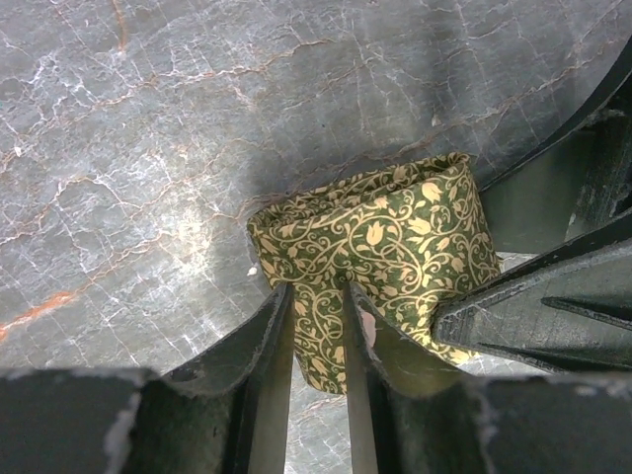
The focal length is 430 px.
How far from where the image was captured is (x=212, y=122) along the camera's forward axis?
0.178 m

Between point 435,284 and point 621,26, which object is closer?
point 435,284

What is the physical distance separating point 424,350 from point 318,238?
6.4cm

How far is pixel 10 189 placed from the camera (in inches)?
6.91

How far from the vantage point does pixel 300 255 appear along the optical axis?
0.480ft

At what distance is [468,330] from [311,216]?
0.063 meters

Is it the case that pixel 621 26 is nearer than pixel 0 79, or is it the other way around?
pixel 0 79

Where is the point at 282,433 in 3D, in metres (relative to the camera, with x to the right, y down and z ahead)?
(-0.008, 0.048, 0.104)

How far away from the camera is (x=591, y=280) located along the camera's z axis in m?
0.116

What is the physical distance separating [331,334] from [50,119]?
13.9 cm

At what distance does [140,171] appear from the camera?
7.08 inches

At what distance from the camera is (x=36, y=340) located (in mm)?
193

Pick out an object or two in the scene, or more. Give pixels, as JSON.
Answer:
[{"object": "olive-gold tie", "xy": [381, 237]}]

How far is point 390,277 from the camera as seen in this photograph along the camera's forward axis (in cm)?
14.3

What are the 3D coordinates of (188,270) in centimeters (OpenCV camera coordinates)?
(-5.7, 1.5, 19.3)

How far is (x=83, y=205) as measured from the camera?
0.592 ft

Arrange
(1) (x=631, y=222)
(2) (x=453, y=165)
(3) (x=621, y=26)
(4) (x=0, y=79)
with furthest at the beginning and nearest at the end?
1. (3) (x=621, y=26)
2. (4) (x=0, y=79)
3. (2) (x=453, y=165)
4. (1) (x=631, y=222)

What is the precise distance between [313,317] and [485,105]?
0.122 meters
